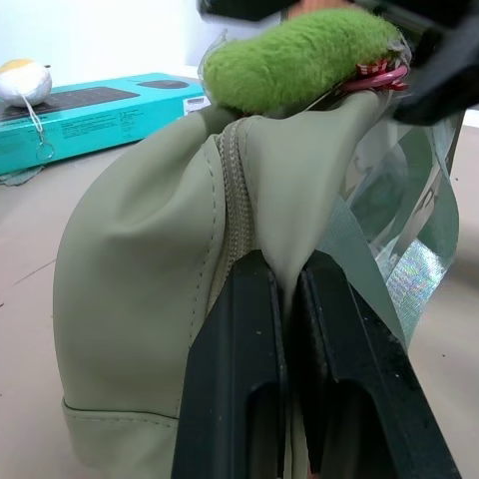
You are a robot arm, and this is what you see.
In the real world, the longest dimension of the green plush keychain is about 6.1 centimetres.
The green plush keychain is approximately 2.4 centimetres in width.
